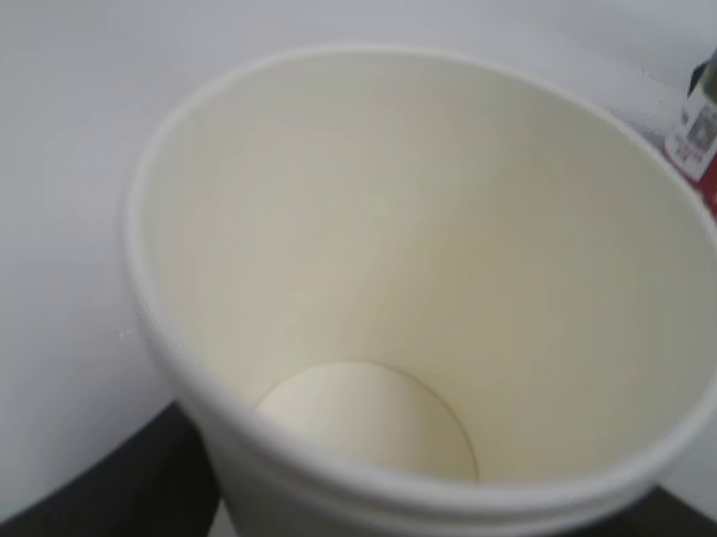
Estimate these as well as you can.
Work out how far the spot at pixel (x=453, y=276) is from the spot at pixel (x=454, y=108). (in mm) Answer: Roughly 36 millimeters
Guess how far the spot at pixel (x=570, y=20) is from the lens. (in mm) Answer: Roughly 446 millimeters
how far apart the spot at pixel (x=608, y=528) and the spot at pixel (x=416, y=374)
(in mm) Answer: Roughly 71 millimeters
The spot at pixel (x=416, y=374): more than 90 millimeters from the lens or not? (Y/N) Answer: Y
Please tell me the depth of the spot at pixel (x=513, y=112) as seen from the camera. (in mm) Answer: Roughly 92 millimeters
